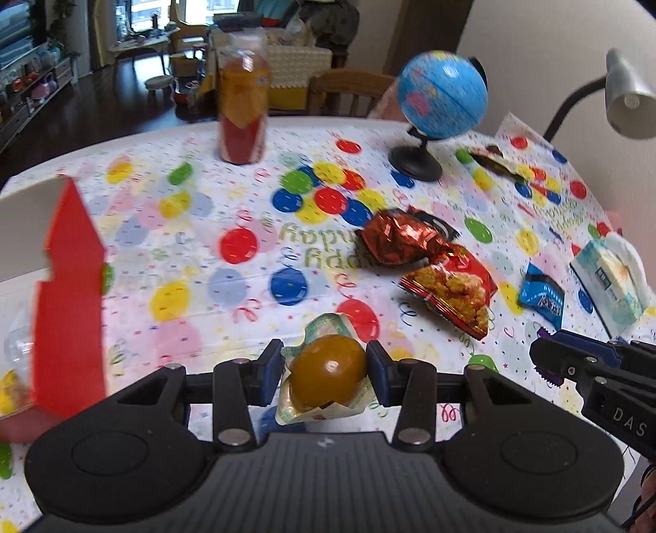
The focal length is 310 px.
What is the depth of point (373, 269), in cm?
33.0
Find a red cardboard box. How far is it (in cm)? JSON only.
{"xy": [62, 247], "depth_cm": 17.6}
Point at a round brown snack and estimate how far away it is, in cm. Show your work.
Pixel: (329, 371)
Edges: (322, 336), (331, 401)
Size in pixels = √((331 − 322)² + (401 − 336)²) = 66 px
Physical size ≈ 3.1 cm
Depth = focal length × physical size / size in pixels = 310 × 3.1 / 66 = 14.6 cm
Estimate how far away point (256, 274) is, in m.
0.30
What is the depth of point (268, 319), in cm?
27.4
